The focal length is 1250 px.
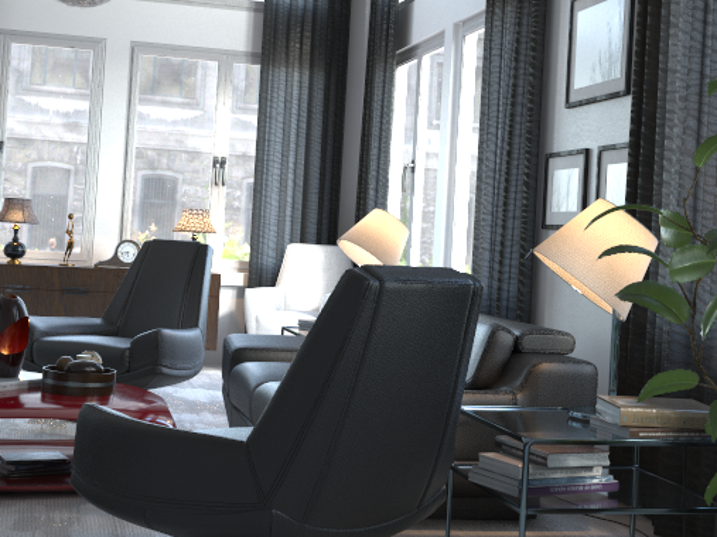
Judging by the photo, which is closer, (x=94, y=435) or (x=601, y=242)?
(x=94, y=435)

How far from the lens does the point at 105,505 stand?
9.43 feet

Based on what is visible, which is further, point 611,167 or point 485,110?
point 485,110

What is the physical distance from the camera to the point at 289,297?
8.21 m

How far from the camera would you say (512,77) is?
551 centimetres

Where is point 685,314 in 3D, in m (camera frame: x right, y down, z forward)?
(0.71, 0.10, 2.70)

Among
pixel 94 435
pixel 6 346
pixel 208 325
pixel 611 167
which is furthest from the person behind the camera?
pixel 208 325

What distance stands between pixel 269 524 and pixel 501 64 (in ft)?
11.5

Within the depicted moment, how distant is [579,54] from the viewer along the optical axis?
16.6 feet

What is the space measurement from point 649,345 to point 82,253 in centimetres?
484

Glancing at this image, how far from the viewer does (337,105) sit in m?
8.40

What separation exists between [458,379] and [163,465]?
68 cm

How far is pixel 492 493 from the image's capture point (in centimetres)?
324

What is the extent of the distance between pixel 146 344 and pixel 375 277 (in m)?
2.91

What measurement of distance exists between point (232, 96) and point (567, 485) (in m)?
5.60

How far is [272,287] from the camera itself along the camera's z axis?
8.08 meters

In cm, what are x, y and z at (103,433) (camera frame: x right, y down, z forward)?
(-58, 37, 290)

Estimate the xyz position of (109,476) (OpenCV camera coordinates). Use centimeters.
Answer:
(-56, 47, 288)

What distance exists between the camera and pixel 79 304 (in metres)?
7.68

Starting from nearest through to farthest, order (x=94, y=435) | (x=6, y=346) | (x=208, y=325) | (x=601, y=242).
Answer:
(x=94, y=435)
(x=601, y=242)
(x=6, y=346)
(x=208, y=325)

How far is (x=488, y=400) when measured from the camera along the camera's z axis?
3768 mm

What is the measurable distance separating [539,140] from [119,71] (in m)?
3.69

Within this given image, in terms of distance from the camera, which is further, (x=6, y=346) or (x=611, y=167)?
(x=611, y=167)
